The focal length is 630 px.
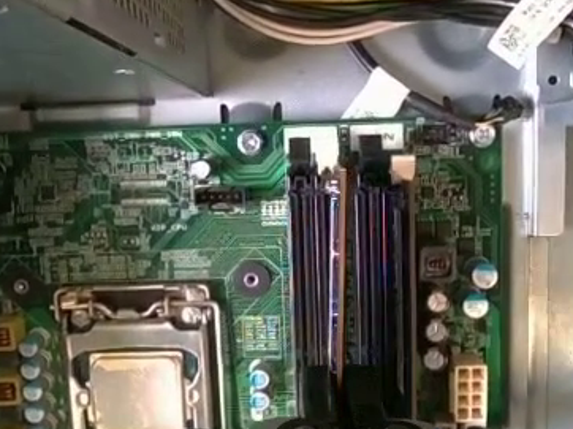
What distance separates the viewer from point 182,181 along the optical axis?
0.198m

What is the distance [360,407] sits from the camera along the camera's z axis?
13.5 centimetres

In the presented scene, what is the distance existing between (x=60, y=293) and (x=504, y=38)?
15.3cm

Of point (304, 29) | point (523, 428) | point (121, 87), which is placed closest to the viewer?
point (121, 87)

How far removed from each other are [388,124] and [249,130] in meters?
0.043

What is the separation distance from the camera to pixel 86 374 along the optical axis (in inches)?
7.92

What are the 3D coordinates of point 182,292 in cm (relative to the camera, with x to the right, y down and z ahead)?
(-3.3, 2.5, 20.0)

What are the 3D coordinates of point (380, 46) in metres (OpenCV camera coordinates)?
(0.030, -0.054, 0.201)

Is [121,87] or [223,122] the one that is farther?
[223,122]

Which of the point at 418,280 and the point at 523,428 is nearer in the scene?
the point at 418,280

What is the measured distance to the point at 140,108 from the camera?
7.89 inches

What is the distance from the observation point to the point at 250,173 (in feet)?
0.648

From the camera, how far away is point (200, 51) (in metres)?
0.187

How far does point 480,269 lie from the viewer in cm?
19.1

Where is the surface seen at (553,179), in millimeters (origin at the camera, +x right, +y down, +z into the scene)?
(86, -11, 201)

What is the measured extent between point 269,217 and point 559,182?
9.4 cm

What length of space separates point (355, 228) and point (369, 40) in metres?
0.062

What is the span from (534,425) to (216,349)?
0.116 metres

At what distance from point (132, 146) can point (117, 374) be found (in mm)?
73

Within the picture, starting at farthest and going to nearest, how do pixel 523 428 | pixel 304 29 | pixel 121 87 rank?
1. pixel 523 428
2. pixel 304 29
3. pixel 121 87

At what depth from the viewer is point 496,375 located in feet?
0.670

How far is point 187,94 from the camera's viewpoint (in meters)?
0.187

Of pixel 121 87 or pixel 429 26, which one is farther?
pixel 429 26
